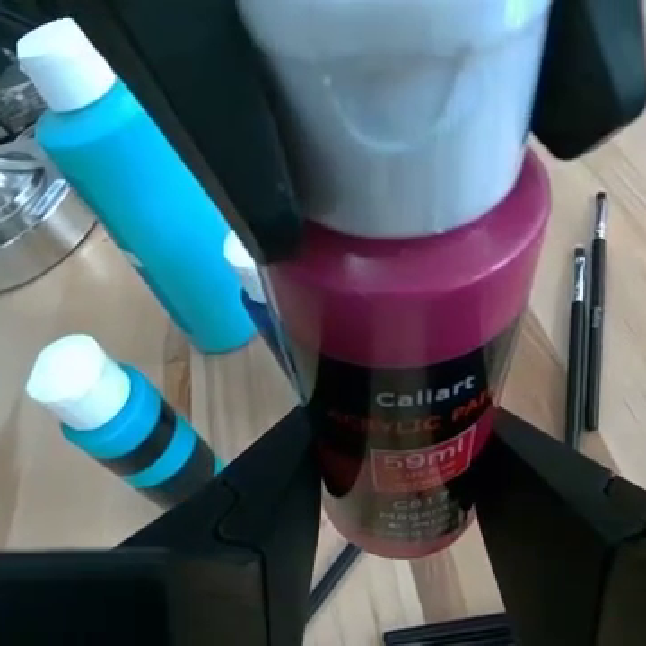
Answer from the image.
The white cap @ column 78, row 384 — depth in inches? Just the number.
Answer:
7.4
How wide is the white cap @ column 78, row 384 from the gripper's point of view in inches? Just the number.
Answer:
1.3
